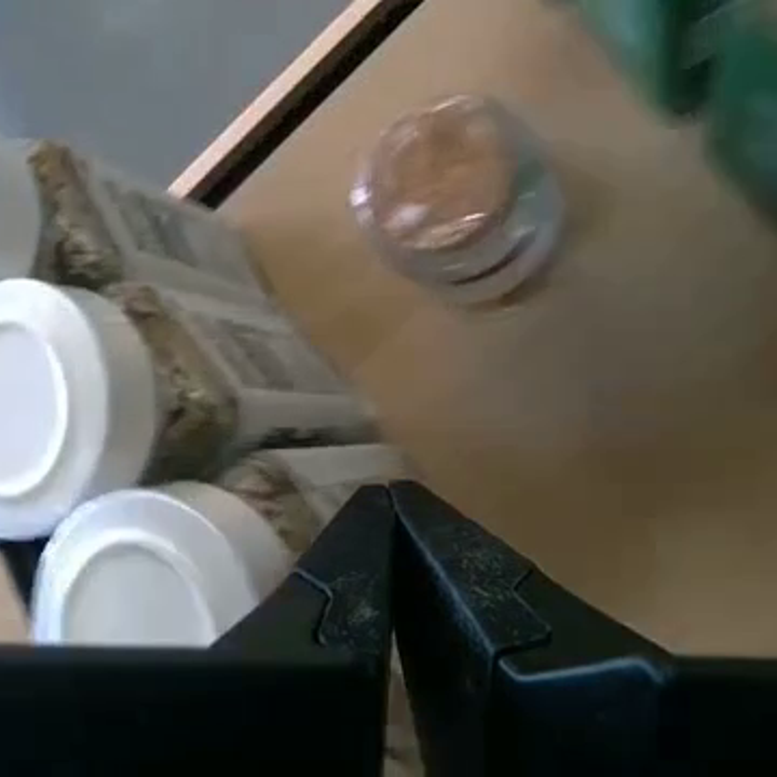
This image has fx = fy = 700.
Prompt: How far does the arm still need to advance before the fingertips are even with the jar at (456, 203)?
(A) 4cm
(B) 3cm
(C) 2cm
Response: (A) 4cm

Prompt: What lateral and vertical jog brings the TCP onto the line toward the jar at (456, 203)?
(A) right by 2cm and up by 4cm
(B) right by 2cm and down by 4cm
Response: (A) right by 2cm and up by 4cm

